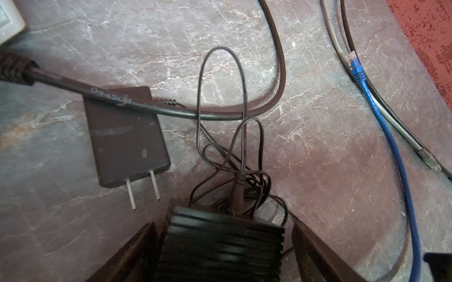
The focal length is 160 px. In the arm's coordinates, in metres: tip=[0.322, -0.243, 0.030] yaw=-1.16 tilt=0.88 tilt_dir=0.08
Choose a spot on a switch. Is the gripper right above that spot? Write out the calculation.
Switch: pixel (220, 244)
Spot straight below the gripper: (223, 231)
Error right in the picture ≈ -0.007 m
Error up in the picture ≈ -0.002 m
Picture right, in the arm's axes = (cos(yaw), sin(yaw)) = (cos(-1.16), sin(-1.16)) = (0.399, -0.917)
Picture up, in the arm's axes = (-sin(yaw), cos(yaw)) = (0.917, 0.399)
Move = error right × picture right + error up × picture up = -0.007 × (0.399, -0.917) + (-0.002) × (0.917, 0.399) = (-0.005, 0.006) m
Goal = tip + move = (0.322, -0.243) + (-0.005, 0.006) = (0.317, -0.237) m
Distance to move = √((-0.005)² + 0.006²) = 0.008 m
Lined up (within 0.02 m)? 0.008 < 0.02, so yes
